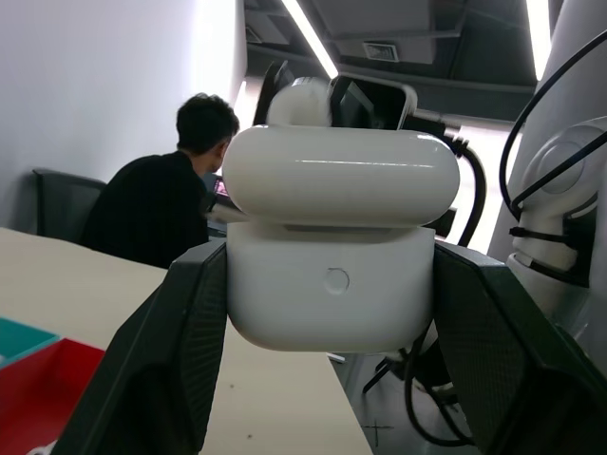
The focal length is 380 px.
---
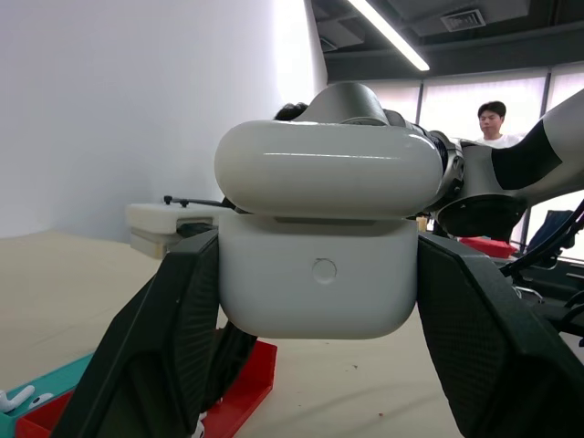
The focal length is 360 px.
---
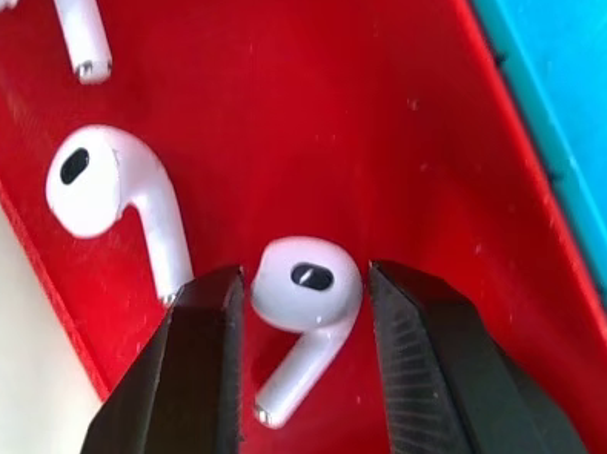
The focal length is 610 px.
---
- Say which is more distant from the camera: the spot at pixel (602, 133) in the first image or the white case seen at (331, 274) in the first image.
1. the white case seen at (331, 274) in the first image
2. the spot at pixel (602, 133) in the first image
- 2
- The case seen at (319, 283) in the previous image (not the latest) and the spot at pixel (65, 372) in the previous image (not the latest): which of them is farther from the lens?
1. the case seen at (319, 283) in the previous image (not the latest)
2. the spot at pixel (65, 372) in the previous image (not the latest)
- 2
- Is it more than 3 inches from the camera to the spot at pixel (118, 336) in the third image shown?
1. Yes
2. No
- 1
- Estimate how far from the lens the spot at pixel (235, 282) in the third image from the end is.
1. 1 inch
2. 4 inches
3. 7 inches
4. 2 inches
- 2
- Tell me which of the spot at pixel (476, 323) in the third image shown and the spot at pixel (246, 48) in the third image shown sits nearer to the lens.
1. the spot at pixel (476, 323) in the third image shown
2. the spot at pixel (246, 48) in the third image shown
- 1
